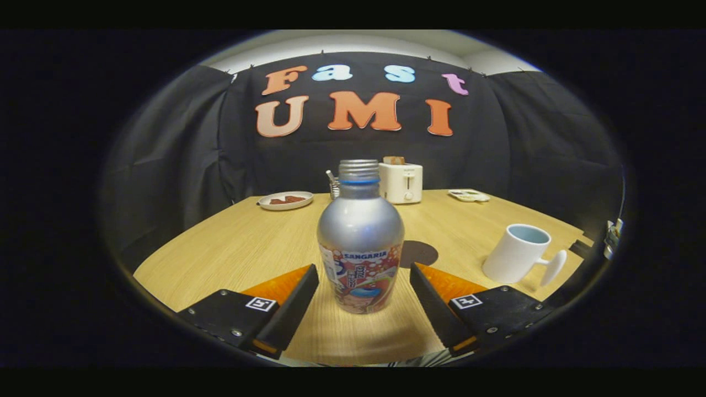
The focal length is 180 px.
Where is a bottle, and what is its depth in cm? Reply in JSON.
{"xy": [360, 242], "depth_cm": 11.3}
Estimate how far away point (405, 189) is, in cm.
54.2
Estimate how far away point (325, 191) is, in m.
0.781
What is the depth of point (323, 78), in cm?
59.9
